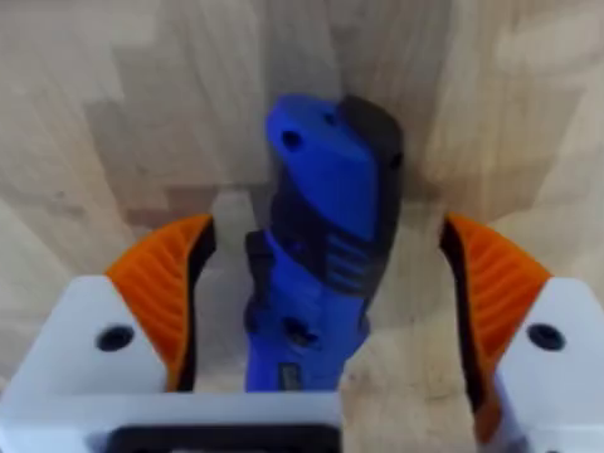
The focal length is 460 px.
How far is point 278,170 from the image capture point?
17.4 cm

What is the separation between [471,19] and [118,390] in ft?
0.480

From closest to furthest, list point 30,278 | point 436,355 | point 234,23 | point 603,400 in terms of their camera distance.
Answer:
point 603,400
point 234,23
point 30,278
point 436,355

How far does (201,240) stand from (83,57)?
2.98 inches

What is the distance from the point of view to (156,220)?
0.624ft

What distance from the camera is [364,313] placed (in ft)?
0.647

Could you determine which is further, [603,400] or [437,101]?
[437,101]

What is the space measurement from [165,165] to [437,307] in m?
0.149

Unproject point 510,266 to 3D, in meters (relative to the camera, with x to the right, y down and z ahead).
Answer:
(0.075, 0.014, 0.164)

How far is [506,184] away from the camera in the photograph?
0.180 m

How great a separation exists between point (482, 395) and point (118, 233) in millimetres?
150

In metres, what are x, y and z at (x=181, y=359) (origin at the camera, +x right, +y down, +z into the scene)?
(-0.035, 0.039, 0.136)

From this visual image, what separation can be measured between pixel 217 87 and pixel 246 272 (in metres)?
0.091

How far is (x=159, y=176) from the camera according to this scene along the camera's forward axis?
175 millimetres

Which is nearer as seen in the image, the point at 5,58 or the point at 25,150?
the point at 5,58

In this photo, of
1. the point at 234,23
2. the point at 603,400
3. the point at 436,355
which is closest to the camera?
the point at 603,400

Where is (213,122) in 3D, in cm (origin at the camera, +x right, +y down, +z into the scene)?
(-3.1, -3.6, 16.0)

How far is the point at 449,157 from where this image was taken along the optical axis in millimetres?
171

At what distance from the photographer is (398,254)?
0.207 m

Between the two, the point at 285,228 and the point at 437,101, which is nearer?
the point at 437,101

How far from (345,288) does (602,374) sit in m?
0.081

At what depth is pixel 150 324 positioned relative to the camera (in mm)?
146

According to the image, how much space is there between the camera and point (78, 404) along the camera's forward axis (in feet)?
0.381
